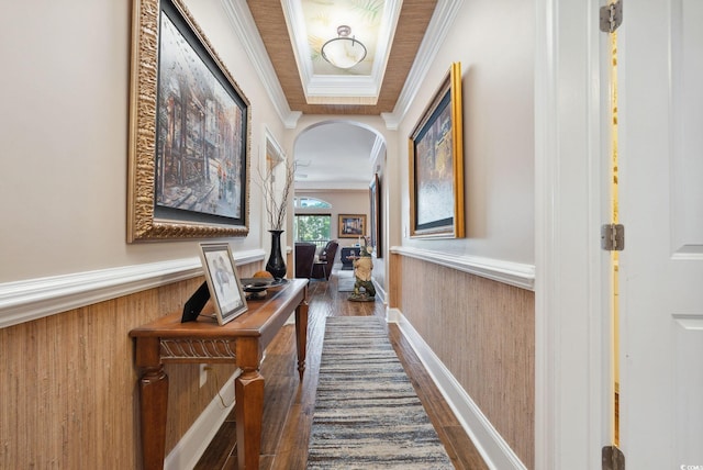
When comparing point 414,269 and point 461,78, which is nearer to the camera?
point 461,78

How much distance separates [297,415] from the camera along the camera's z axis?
183 cm

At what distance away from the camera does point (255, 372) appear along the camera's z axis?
1047 mm

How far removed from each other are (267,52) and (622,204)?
8.47 ft

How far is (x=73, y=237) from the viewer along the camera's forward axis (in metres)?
0.81

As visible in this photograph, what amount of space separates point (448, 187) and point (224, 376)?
1771 mm

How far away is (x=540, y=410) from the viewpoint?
105 cm

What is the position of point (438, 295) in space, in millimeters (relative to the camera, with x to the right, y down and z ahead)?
(633, 442, 2246)

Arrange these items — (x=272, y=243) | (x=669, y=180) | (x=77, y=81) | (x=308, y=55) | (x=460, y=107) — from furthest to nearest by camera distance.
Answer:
(x=308, y=55)
(x=272, y=243)
(x=460, y=107)
(x=669, y=180)
(x=77, y=81)

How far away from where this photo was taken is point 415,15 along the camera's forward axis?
6.93ft

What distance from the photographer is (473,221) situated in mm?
1649

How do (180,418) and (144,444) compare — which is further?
(180,418)

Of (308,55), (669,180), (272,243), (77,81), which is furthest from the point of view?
(308,55)

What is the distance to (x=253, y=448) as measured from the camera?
1.03 m

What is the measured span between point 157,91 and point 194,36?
473 mm

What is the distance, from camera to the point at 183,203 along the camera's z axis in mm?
1318

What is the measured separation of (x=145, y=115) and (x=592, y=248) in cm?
155

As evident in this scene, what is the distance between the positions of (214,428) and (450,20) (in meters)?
2.77

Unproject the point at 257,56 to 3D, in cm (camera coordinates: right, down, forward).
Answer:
(-73, -139, 241)

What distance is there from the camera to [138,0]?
1.01 meters

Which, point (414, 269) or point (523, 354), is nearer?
point (523, 354)

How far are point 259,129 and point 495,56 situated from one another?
189 cm

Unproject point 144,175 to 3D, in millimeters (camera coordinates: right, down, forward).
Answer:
(-700, -202, 1048)
